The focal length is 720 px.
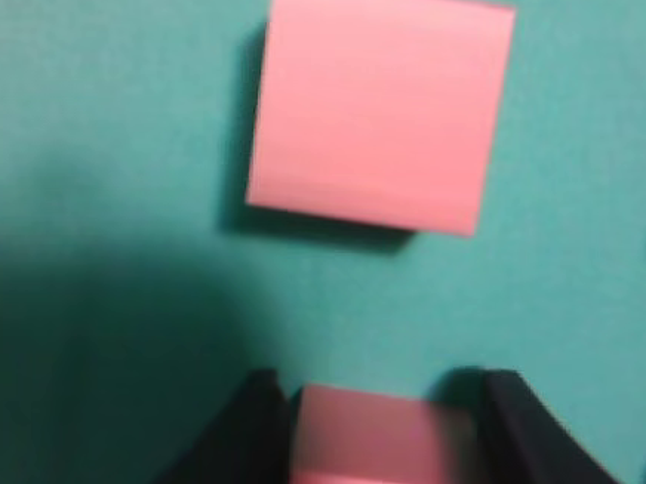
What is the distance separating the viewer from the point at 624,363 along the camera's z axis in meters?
0.128

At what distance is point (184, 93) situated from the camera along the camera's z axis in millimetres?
119

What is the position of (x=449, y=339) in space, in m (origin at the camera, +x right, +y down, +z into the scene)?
(0.022, 0.017, 0.128)

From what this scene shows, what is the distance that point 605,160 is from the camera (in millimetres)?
120

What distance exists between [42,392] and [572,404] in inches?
3.66

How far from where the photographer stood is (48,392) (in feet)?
0.431

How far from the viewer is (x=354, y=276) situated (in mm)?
126

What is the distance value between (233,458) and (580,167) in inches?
2.89

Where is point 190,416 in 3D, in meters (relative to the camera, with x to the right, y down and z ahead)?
(-0.023, 0.030, 0.132)

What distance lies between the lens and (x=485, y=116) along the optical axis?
0.294ft

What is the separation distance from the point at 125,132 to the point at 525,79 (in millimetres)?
66

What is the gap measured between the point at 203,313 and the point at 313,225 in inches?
0.95

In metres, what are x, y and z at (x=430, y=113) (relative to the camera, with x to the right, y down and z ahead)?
(0.013, -0.016, 0.090)

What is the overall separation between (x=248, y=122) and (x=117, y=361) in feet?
0.155

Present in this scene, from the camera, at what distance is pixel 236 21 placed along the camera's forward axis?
117 mm

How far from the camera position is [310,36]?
8.8 cm

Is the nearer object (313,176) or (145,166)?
(313,176)

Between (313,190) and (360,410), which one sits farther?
(360,410)

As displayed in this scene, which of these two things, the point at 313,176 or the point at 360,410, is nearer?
the point at 313,176

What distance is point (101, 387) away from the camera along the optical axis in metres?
0.131
